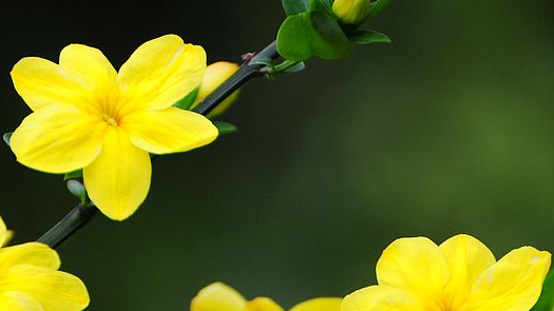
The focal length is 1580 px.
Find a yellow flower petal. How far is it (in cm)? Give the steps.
Pixel: (58, 138)
Edges: (10, 146), (106, 131)
Span in the image = sqrt((106 - 10)^2 + (146 - 131)^2) = 97 px
True span ≈ 1.8 cm
Depth = focal length * true span / span in the image = 1580 * 1.8 / 97 = 29.3 cm
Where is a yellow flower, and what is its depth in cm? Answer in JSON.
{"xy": [449, 310], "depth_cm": 30.2}
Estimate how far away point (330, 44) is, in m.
0.29
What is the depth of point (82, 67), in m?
0.30
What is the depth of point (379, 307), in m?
0.30
